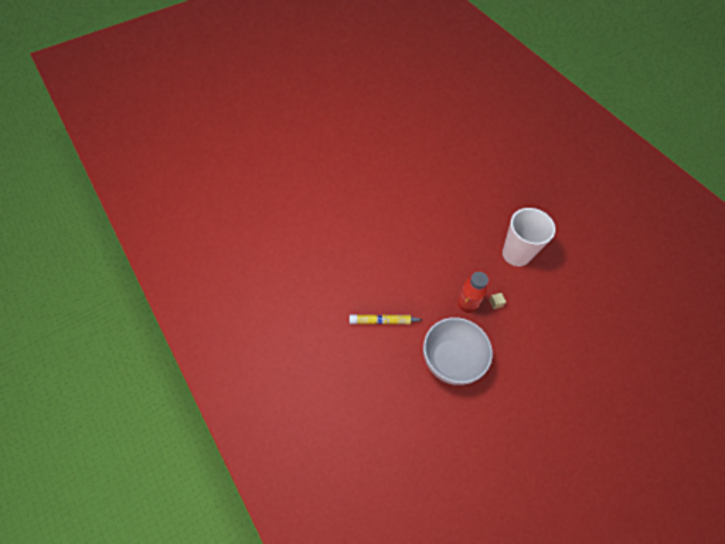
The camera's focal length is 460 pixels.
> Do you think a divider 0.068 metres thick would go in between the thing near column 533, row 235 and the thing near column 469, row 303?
yes
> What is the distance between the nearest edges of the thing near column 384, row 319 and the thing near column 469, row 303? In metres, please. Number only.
0.081
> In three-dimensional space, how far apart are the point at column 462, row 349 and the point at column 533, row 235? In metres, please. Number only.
0.285
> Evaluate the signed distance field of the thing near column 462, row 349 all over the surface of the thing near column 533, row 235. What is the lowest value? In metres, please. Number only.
0.182
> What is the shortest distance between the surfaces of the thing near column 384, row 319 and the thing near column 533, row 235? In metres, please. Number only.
0.229
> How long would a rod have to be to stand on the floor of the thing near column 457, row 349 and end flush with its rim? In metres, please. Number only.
0.049
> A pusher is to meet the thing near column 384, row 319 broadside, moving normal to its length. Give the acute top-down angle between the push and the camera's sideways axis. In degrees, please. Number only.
89
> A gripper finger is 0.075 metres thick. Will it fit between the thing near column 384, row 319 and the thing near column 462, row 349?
no
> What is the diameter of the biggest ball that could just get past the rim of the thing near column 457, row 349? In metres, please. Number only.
0.115
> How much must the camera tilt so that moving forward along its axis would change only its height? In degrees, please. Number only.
29
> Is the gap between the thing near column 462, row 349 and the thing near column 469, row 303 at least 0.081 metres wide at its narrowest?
no
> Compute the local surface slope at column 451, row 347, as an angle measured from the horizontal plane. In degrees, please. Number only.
2
